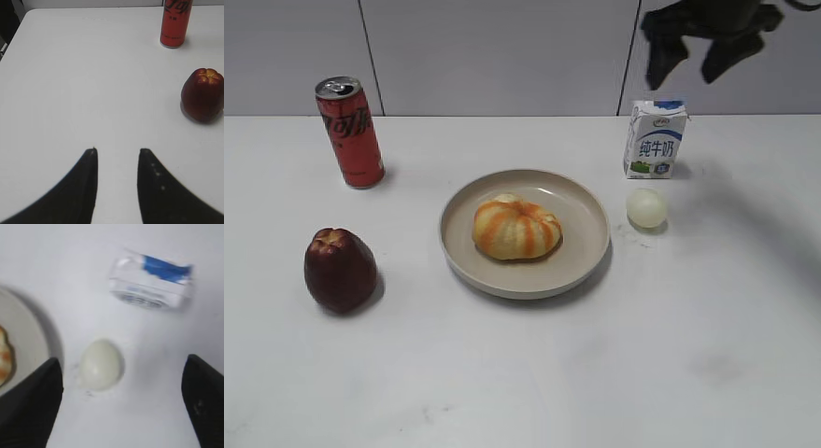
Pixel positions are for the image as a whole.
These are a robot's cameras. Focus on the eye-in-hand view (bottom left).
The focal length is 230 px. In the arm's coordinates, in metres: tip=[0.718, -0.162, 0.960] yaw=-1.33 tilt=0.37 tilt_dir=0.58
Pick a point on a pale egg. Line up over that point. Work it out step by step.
Pale egg: at (100, 364)
Where the gripper would land: (137, 337)
Error right in the picture ~ -0.039 m
Error up in the picture ~ -0.026 m
Picture right, in the arm's axes = (cos(yaw), sin(yaw)) = (cos(-1.33), sin(-1.33)) = (0.238, -0.971)
Picture up, in the arm's axes = (-sin(yaw), cos(yaw)) = (0.971, 0.238)
Move = error right * picture right + error up * picture up = -0.039 * (0.238, -0.971) + (-0.026) * (0.971, 0.238) = (-0.035, 0.032) m
New position = tip + move = (0.718, -0.162) + (-0.035, 0.032) = (0.683, -0.130) m
Distance to move = sqrt((-0.035)**2 + 0.032**2) = 0.047 m
Lined up before the move (within 0.02 m)? 0.047 >= 0.02, so no
